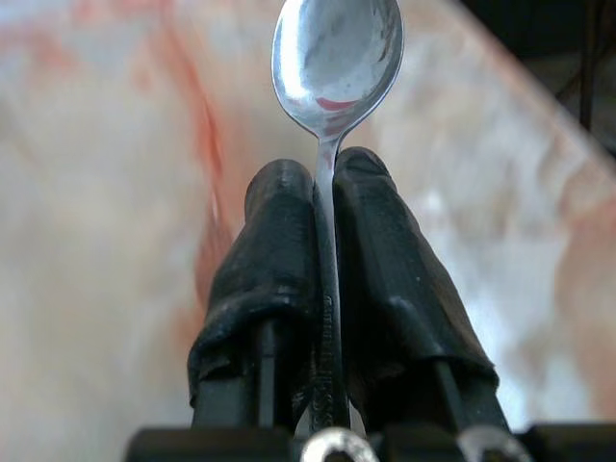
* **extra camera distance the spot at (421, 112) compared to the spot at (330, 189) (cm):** 7.7
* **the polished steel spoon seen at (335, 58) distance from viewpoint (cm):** 11.2
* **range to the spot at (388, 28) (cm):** 10.7
